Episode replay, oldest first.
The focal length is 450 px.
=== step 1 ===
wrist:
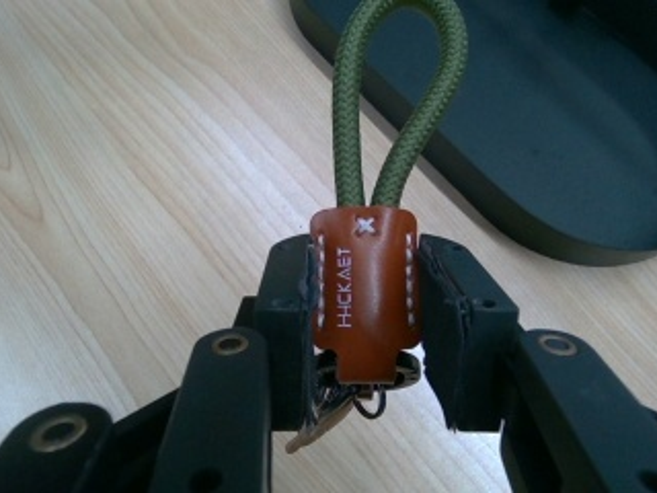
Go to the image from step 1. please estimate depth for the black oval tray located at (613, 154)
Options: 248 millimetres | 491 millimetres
248 millimetres
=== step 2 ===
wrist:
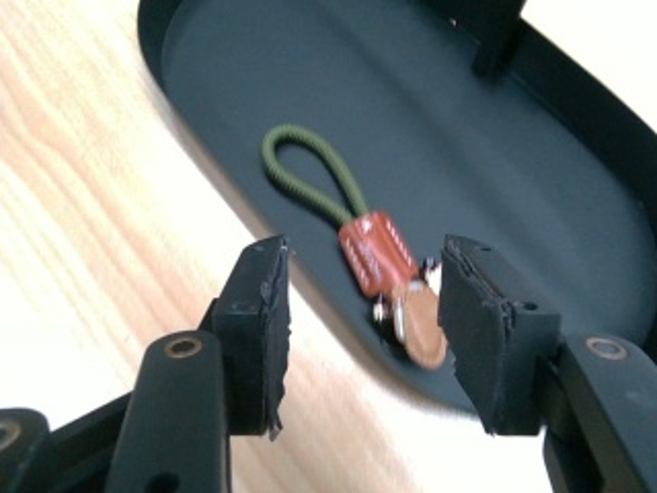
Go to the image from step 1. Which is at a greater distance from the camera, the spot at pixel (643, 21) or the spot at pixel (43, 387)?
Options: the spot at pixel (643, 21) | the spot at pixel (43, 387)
the spot at pixel (643, 21)
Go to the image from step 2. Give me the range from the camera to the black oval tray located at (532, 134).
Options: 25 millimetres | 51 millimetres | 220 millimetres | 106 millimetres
220 millimetres
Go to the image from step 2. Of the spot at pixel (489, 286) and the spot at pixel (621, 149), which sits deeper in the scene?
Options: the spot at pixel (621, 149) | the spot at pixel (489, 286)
the spot at pixel (621, 149)
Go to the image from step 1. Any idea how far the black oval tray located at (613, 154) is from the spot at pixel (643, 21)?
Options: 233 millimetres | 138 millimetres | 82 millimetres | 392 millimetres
82 millimetres
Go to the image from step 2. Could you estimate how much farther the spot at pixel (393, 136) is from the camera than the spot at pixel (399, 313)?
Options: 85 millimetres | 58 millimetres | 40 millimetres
40 millimetres
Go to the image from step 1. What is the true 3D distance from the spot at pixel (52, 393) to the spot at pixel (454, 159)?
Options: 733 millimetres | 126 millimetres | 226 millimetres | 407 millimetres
226 millimetres
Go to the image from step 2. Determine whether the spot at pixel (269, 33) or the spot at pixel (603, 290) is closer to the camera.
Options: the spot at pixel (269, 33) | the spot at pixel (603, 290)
the spot at pixel (603, 290)
